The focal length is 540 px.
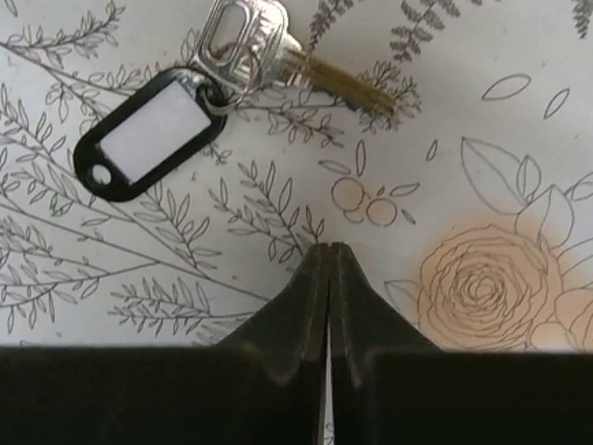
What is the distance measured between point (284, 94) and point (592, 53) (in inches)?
3.07

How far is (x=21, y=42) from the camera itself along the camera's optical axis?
0.475ft

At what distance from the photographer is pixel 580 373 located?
1.27 inches

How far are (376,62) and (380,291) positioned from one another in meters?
0.064

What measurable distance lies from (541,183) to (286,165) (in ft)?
0.225

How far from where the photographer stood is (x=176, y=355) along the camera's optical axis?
35mm

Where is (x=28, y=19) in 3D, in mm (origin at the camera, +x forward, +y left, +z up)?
(142, 71, 53)

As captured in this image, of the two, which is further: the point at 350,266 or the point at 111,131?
the point at 111,131

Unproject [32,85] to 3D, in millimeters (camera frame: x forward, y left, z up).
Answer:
(148, 72, 37)

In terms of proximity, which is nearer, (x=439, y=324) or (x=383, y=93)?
(x=383, y=93)

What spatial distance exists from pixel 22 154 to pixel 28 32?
0.112ft

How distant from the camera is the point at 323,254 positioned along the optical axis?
0.133 m

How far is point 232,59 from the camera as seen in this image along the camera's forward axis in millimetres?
138

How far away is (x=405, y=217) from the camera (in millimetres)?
146

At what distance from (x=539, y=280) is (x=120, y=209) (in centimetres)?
12.0

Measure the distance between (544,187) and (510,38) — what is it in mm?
40

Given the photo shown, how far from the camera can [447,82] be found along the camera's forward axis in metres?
0.132

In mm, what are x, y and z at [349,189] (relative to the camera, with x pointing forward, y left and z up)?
(146, -14, 9)

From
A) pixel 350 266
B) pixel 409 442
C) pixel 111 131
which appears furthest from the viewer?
pixel 111 131

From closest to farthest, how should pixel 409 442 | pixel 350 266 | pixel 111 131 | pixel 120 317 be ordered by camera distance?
pixel 409 442 < pixel 350 266 < pixel 111 131 < pixel 120 317

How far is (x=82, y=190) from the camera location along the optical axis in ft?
0.514

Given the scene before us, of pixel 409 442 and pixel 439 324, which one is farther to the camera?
pixel 439 324

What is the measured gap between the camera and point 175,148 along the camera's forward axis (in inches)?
5.84
